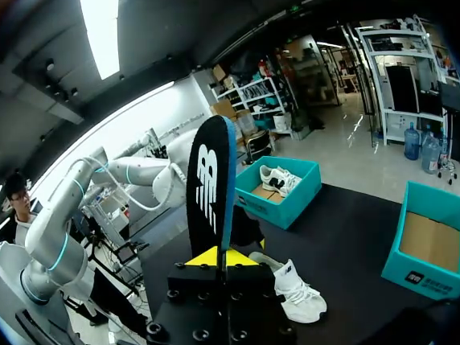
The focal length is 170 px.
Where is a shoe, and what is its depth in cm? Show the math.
Pixel: (277, 179)
Endpoints: (273, 190), (282, 169)
Size in the image = √((282 − 273)² + (190 − 169)²) = 23 px
True size ≈ 11.4 cm
Distance from the camera = focal length × true size / size in the image = 170 × 11.4 / 23 = 84.3 cm
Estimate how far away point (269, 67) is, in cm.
261.7
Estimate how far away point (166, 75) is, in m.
3.932
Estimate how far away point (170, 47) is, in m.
3.137
